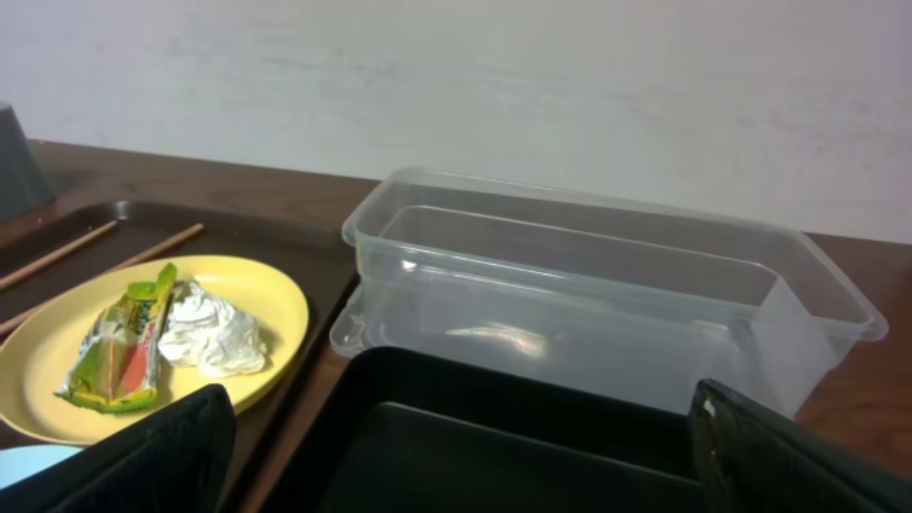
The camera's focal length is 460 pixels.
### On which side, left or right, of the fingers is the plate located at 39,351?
left

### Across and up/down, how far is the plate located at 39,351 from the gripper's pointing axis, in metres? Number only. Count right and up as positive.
[-0.273, -0.112]

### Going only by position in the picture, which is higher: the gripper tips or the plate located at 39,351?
the plate located at 39,351

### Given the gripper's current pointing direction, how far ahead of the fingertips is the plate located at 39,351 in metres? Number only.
0.174

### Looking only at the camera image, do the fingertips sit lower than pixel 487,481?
no

